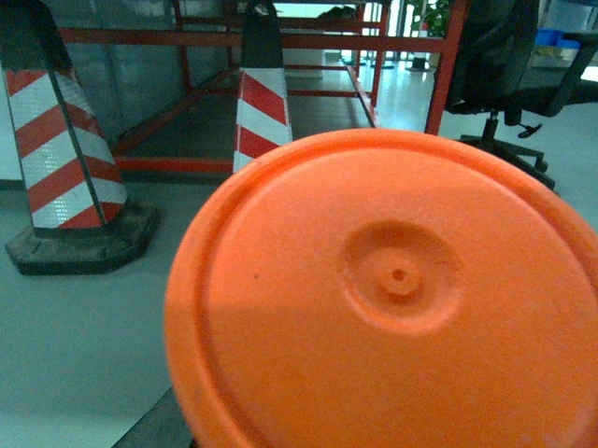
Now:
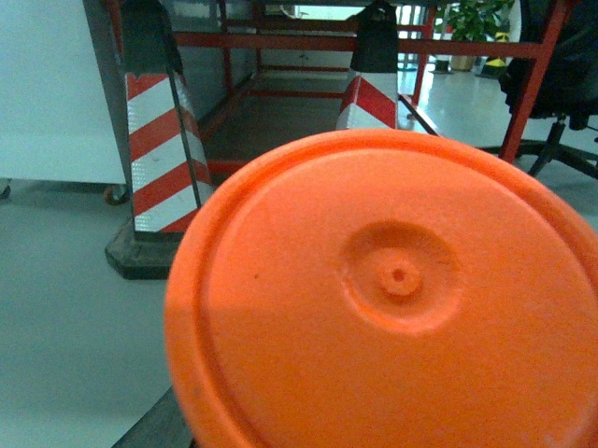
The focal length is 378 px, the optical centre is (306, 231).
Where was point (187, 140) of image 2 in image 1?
[76, 137]
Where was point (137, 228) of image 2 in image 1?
[35, 224]
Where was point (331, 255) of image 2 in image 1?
moved
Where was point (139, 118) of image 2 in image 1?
[23, 114]
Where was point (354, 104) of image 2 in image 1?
[241, 99]
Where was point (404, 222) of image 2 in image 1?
moved
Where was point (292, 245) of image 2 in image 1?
moved
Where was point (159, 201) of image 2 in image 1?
[54, 197]
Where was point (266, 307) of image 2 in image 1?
moved
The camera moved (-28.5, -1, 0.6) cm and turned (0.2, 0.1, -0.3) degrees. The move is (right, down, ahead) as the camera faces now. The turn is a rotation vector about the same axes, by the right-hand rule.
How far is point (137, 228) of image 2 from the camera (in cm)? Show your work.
Match in image 1: (35, 224)
Lens distortion: small
Corrected for the turn = (35, 224) rotated by (-0.2, -0.1, 0.3) degrees = (34, 224)
Parallax in x = 34 - 137 = -103 px
Pixels from centre = 34 - 306 = -272 px
Depth = (focal length · move right - pixels from centre · move ahead) / parallax = (378 · (-28.5) - (-272) · 0.6) / (-103) = (-10773 - (-163.2)) / (-103) = -10609.8 / (-103) = 103.0 cm
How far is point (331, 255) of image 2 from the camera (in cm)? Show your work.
Match in image 1: it moved, so can't triangulate
Depth by eye ≈ 7.8 cm
